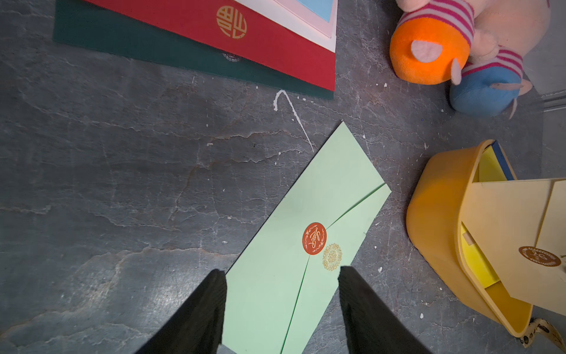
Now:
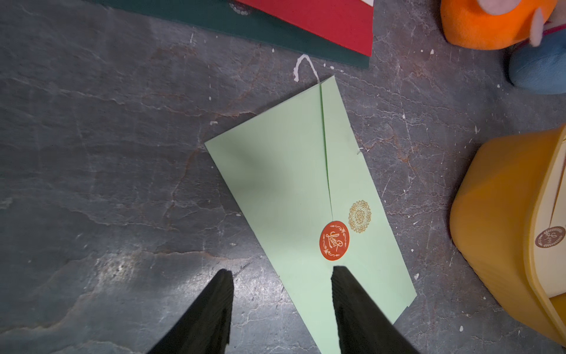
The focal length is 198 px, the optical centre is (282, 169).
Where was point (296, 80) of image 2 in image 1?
[275, 110]
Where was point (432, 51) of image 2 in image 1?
[385, 84]
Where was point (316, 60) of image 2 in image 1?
[291, 94]
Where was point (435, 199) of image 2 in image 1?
[393, 203]
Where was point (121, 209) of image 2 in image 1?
[135, 214]
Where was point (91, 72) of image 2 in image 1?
[115, 107]
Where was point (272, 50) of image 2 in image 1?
[256, 87]
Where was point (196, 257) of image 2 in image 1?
[195, 252]
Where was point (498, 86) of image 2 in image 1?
[442, 110]
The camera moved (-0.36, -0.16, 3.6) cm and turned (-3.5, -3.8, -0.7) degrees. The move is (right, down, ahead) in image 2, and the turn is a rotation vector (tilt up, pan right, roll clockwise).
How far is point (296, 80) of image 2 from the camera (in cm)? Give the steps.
In image 1: (275, 110)
Lens distortion: small, but non-square pixels can throw off triangulation
Depth ≈ 14.9 cm
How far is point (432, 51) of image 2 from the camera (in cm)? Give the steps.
In image 1: (385, 84)
Lens distortion: small, but non-square pixels can throw off triangulation
Depth ≈ 20.7 cm
